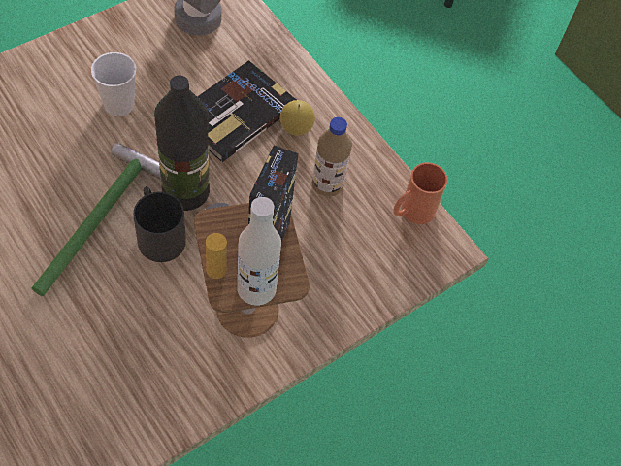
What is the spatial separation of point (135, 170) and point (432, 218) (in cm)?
56.3

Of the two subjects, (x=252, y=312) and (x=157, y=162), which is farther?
(x=157, y=162)

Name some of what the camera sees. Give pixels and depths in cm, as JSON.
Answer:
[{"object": "hammer", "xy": [97, 213], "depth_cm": 163.5}, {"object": "book", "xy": [242, 109], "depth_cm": 179.0}]

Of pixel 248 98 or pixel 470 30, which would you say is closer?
pixel 248 98

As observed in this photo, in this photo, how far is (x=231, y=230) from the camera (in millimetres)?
1435

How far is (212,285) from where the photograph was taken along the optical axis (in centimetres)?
138.2

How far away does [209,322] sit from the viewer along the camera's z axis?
1.57m

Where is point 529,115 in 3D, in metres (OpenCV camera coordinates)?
(0.683, -0.368, 2.836)

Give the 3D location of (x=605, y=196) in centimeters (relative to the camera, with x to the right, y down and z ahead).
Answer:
(87.8, -10.8, 270.0)

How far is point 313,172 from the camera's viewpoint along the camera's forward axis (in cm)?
170.3

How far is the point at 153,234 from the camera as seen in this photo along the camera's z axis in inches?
60.61

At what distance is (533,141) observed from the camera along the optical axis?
9.133 feet

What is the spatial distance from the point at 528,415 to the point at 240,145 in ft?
3.61

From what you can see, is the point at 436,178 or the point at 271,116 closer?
the point at 436,178

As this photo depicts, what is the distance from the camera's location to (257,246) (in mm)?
1237

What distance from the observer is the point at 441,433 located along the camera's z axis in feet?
7.48

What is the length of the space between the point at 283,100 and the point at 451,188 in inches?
38.81

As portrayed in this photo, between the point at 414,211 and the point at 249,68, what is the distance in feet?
1.52
